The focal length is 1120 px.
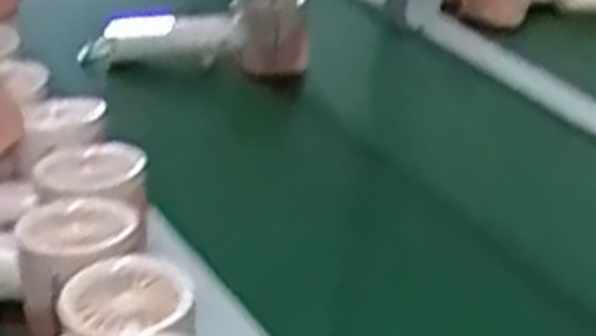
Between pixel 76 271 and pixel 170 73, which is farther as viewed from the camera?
pixel 170 73

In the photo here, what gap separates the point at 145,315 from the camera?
0.52m

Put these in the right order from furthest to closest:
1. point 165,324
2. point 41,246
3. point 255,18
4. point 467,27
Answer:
1. point 467,27
2. point 255,18
3. point 41,246
4. point 165,324

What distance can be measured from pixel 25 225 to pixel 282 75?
0.44 m

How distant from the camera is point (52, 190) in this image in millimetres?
607

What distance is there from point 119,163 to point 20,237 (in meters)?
0.09

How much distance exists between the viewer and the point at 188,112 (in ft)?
3.23

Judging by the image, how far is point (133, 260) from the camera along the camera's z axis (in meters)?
0.55

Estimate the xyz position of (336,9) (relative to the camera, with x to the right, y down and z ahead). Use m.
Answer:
(0.039, -0.161, 1.149)

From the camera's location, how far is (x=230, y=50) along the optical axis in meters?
0.98

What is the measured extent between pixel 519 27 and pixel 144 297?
2.511 feet

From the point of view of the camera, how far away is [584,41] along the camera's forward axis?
4.158 ft

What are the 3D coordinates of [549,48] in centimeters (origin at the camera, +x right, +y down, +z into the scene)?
(27.5, -13.1, 125.3)

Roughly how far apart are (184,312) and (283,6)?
481mm

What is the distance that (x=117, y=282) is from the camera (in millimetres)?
538

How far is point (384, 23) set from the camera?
1.19 meters

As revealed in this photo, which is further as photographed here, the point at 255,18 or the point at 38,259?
the point at 255,18

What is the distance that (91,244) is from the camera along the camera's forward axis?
0.56 metres

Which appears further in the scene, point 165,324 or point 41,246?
point 41,246

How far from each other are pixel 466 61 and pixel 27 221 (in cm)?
75.5

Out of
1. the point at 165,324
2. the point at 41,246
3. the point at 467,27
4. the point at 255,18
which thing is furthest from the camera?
the point at 467,27

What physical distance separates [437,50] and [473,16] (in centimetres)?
6.8

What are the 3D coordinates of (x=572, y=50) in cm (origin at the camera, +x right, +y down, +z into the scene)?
(30.4, -13.0, 127.1)
